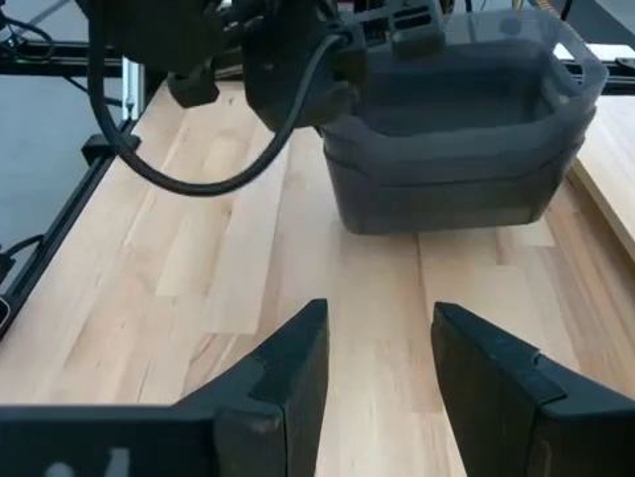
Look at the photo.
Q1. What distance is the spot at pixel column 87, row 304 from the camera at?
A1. Depth: 14.3 in.

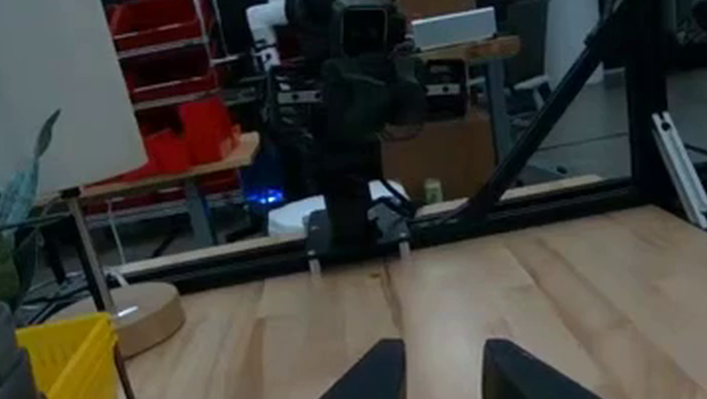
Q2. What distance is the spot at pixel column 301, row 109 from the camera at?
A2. Depth: 24.2 in.

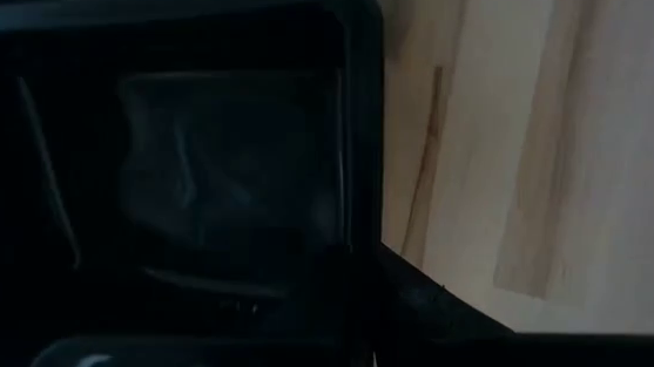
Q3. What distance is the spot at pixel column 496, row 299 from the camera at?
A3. Depth: 9.0 in.

